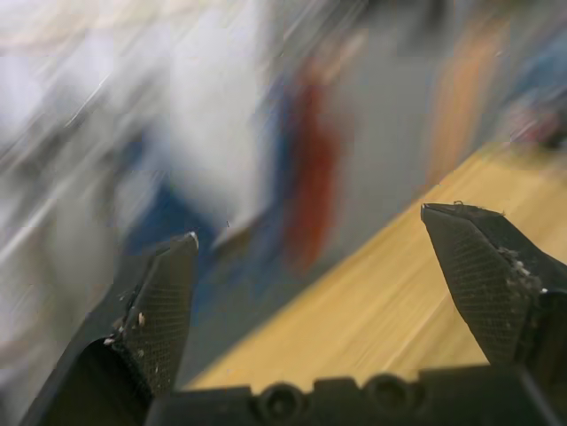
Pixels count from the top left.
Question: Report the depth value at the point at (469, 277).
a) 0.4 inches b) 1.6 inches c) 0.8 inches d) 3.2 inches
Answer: d) 3.2 inches

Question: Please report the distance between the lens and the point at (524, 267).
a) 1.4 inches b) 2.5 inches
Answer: b) 2.5 inches

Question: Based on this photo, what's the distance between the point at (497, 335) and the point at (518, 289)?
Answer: 0.5 inches

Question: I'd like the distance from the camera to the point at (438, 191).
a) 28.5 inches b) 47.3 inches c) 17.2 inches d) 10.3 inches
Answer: c) 17.2 inches

